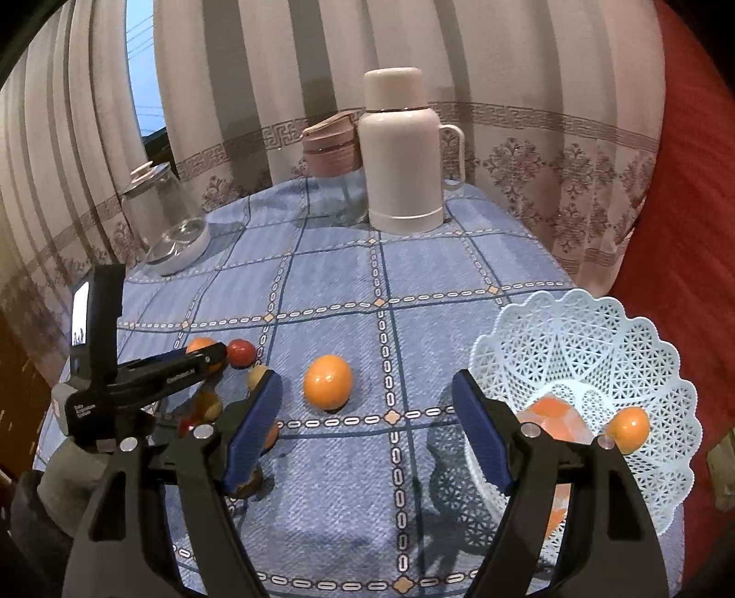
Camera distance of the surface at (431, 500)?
14.8 cm.
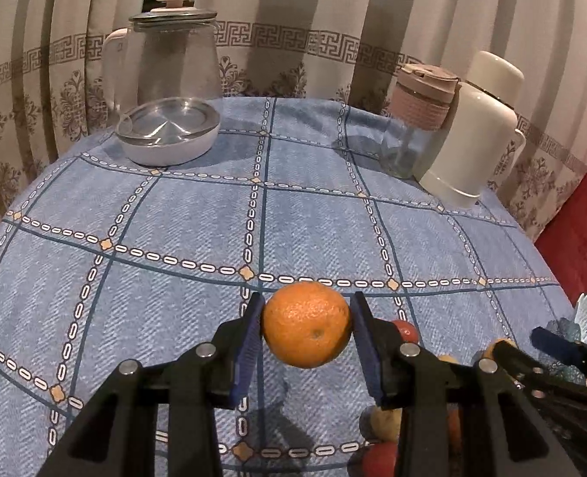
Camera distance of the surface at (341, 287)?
21.4 cm.
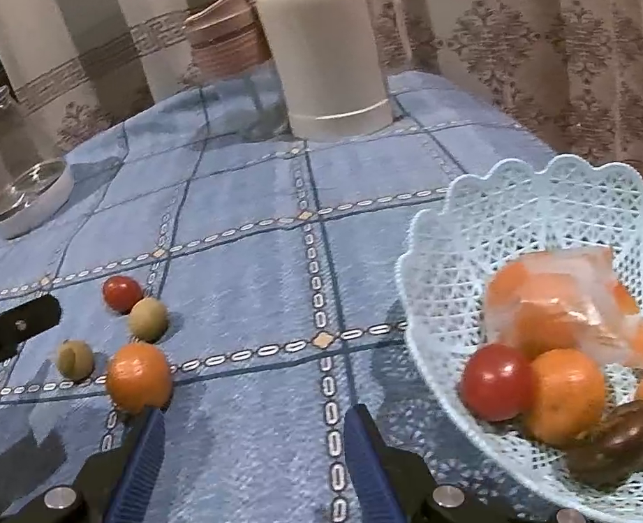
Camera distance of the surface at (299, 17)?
37.8 cm.
